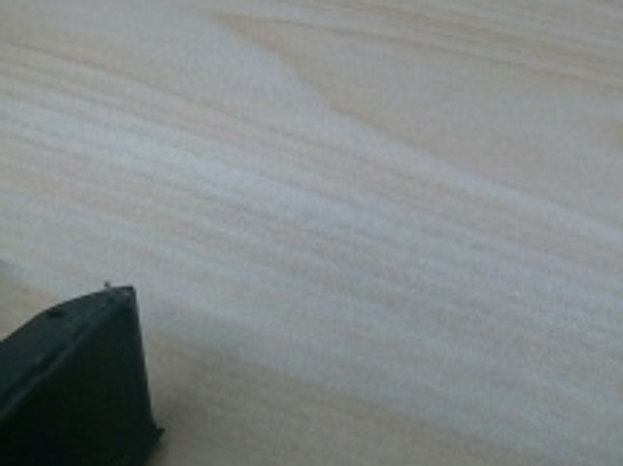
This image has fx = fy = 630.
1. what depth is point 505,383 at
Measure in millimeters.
about 95 millimeters
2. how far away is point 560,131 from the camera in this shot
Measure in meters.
about 0.118 meters
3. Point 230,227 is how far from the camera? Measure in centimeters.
about 11.6 centimeters
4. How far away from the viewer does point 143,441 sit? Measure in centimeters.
about 9.4 centimeters
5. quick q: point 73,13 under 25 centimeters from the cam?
yes
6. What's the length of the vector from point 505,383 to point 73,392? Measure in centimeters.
about 6.2 centimeters
